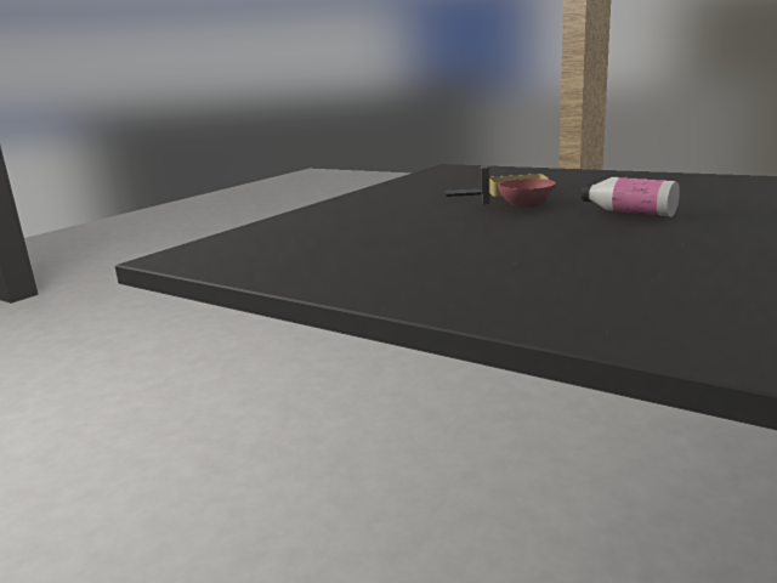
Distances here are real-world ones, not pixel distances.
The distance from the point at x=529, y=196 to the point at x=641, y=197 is 18.1 centimeters.
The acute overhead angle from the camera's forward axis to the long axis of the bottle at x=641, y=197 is 48 deg.
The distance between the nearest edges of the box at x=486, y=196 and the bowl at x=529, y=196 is 1.4 centimeters.
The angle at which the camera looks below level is 19 deg.
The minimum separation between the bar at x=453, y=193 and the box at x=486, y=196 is 7.1 centimeters.
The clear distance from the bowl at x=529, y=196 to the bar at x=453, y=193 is 7.7 centimeters.
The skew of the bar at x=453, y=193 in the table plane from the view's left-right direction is 2 deg.
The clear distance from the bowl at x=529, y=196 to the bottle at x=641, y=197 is 5.5 centimeters.
